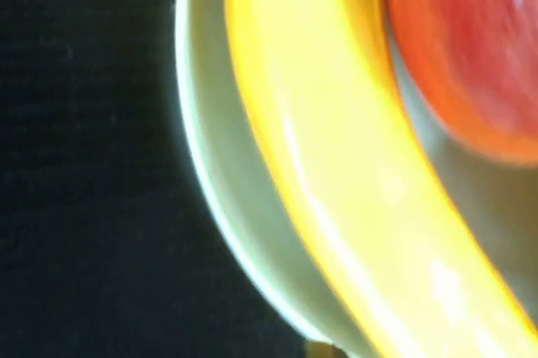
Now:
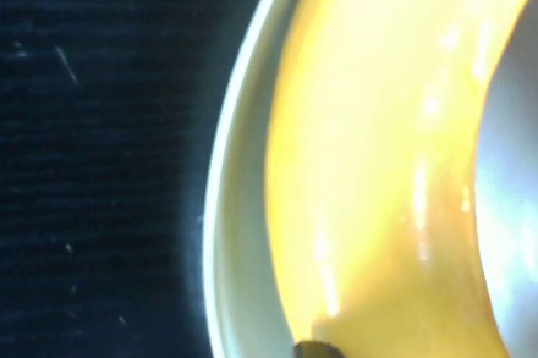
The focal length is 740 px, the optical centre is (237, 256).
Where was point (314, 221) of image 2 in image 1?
[258, 8]
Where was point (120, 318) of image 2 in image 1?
[111, 118]
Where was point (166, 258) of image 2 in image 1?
[148, 68]
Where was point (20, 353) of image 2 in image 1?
[31, 144]
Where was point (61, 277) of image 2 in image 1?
[63, 81]
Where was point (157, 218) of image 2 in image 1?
[139, 33]
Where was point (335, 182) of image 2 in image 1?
out of view
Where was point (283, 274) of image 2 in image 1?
[235, 56]
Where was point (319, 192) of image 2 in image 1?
out of view
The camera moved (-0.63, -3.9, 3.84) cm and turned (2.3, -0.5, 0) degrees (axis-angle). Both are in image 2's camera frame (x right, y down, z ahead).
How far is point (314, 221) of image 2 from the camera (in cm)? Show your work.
Same point in image 1: (258, 8)
Lens distortion: small
Corrected for the turn = (258, 8) rotated by (-2.3, 0.5, 0) degrees = (264, 41)
Shift in y = 41 - 221 = -180 px
Pixels from centre = 41 - 256 = -215 px
Depth = (focal length * move down - pixels from centre * move ahead) / shift = (740 * (-3.9) - (-215) * 3.84) / (-180) = (-2886 - (-825.6)) / (-180) = -2060.4 / (-180) = 11.4 cm
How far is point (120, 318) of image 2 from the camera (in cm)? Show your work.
Same point in image 1: (111, 118)
Lens distortion: small
Corrected for the turn = (111, 118) rotated by (-2.3, 0.5, 0) degrees = (118, 149)
Shift in y = 149 - 318 = -169 px
Pixels from centre = 149 - 256 = -107 px
Depth = (focal length * move down - pixels from centre * move ahead) / shift = (740 * (-3.9) - (-107) * 3.84) / (-169) = (-2886 - (-410.88)) / (-169) = -2475.12 / (-169) = 14.6 cm
